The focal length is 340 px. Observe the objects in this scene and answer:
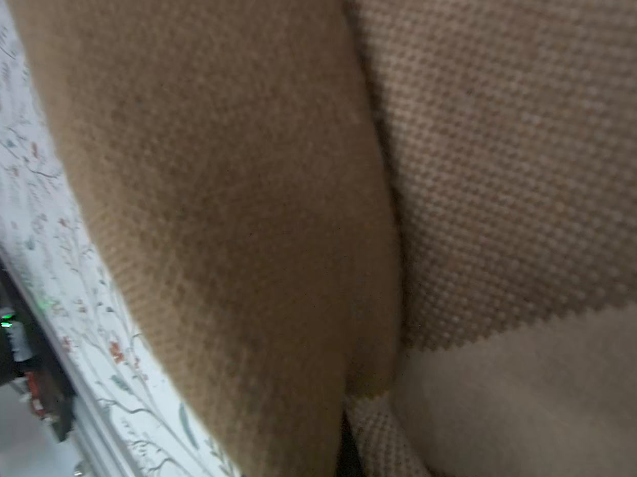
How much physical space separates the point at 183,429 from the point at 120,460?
4.23 inches

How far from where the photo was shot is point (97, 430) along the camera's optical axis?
10.87 inches

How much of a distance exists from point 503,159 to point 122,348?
24.3 centimetres

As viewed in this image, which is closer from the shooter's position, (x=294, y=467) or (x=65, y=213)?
(x=294, y=467)

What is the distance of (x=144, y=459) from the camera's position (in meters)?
0.236

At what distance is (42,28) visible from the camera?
5.6 cm

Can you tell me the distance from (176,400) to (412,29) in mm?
207

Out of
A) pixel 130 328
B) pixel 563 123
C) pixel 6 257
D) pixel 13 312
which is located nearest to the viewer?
pixel 563 123

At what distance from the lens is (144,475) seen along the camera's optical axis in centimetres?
24.1

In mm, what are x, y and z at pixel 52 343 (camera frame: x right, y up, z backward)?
(-239, -87, -304)

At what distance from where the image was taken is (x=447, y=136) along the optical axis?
0.063m

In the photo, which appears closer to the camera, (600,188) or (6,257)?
(600,188)

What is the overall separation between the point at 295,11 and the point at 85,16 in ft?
0.117

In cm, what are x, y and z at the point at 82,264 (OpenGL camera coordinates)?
(-16.7, -1.6, -23.6)

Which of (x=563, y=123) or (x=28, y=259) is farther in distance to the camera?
(x=28, y=259)

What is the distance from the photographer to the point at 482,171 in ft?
0.207

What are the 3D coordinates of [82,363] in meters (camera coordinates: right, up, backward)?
(-0.188, -0.092, -0.271)

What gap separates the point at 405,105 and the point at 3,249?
452mm

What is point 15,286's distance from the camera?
33.4 centimetres

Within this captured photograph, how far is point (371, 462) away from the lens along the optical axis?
8.0 cm

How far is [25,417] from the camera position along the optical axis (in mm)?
419

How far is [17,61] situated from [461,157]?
0.325 meters

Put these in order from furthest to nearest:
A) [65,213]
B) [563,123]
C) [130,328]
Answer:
[65,213], [130,328], [563,123]
